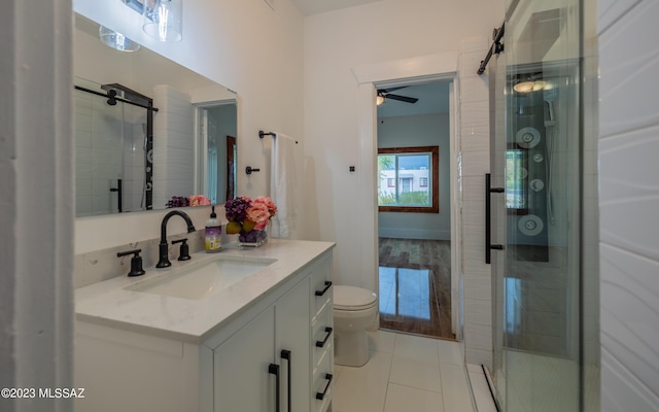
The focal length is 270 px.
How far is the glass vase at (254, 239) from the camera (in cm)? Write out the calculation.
Edges: (238, 238), (267, 238)
Actual span ≈ 14.9 cm
Span in pixels = 267 − 238 = 29 px
Distance from the camera = focal length × actual span / span in pixels = 270 × 14.9 / 29 = 138.7 cm
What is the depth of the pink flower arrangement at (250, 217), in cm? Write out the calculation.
Edges: (225, 210), (276, 210)
Actual span ≈ 25.9 cm
Span in pixels = 276 − 225 = 51 px
Distance from the camera = focal length × actual span / span in pixels = 270 × 25.9 / 51 = 137.1 cm
